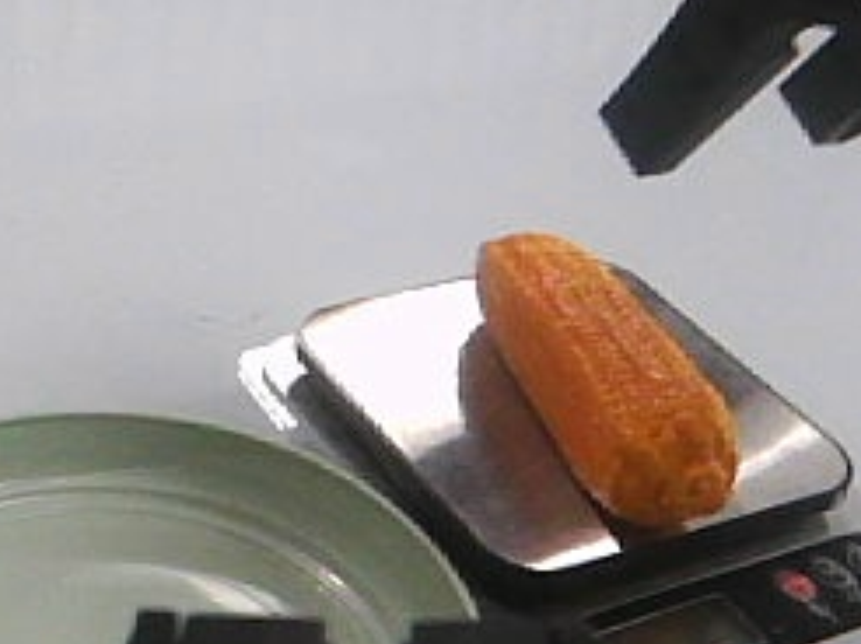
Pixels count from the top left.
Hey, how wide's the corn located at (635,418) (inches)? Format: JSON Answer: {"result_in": 1.8}
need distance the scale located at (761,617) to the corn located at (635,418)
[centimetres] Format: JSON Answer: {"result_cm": 6.9}
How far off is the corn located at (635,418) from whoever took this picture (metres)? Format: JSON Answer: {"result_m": 0.472}
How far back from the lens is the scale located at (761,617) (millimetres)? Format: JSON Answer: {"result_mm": 484}
